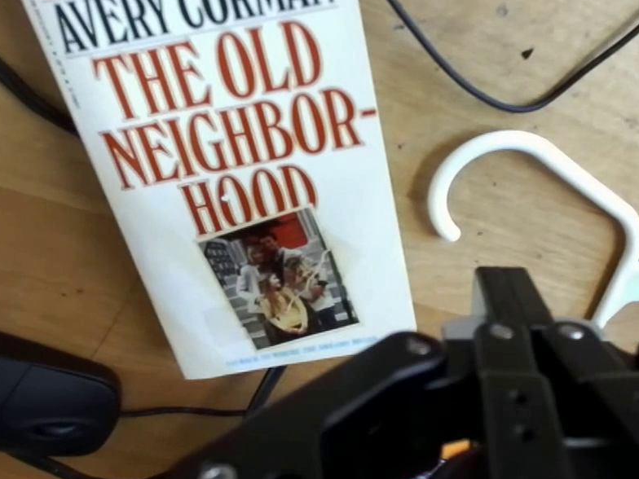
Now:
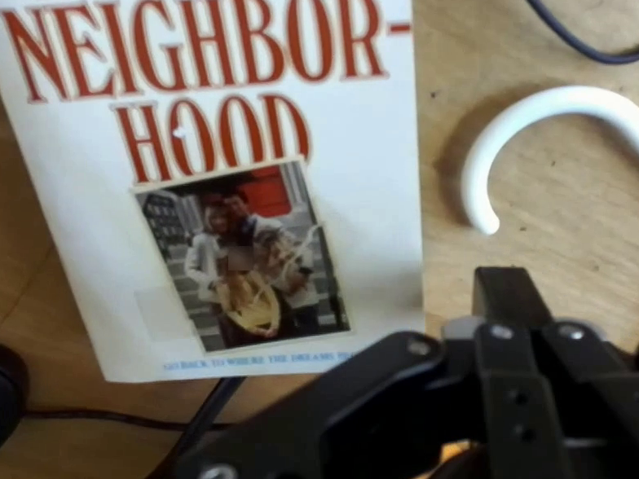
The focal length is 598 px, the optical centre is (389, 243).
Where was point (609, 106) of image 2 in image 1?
[526, 142]
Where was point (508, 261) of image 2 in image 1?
[472, 259]
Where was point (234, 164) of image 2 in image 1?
[265, 215]
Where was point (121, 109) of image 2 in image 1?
[185, 187]
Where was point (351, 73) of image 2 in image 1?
[339, 145]
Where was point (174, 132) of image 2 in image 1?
[221, 198]
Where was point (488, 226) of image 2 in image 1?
[452, 235]
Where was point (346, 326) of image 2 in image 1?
[356, 319]
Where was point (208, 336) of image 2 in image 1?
[257, 338]
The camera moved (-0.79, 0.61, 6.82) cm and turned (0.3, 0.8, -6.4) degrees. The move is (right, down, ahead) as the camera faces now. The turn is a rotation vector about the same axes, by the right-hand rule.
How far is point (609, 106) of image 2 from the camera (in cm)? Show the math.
In image 1: (526, 142)
Lens distortion: small
Corrected for the turn = (526, 142) rotated by (-0.3, -0.8, 6.4) degrees = (527, 161)
Disparity in x = 527 − 609 = -82 px
Pixels from centre = 527 − 389 = 138 px
Depth = (focal length × move right − pixels from centre × move ahead) / disparity = (598 × (-0.79) − 138 × 6.82) / (-82) = (-472.42 − 941.16) / (-82) = -1413.58 / (-82) = 17.2 cm
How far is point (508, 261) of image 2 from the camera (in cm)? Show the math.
In image 1: (472, 259)
Lens distortion: small
Corrected for the turn = (472, 259) rotated by (-0.3, -0.8, 6.4) degrees = (461, 271)
Disparity in x = 461 − 508 = -47 px
Pixels from centre = 461 − 389 = 72 px
Depth = (focal length × move right − pixels from centre × move ahead) / disparity = (598 × (-0.79) − 72 × 6.82) / (-47) = (-472.42 − 491.04) / (-47) = -963.46 / (-47) = 20.5 cm
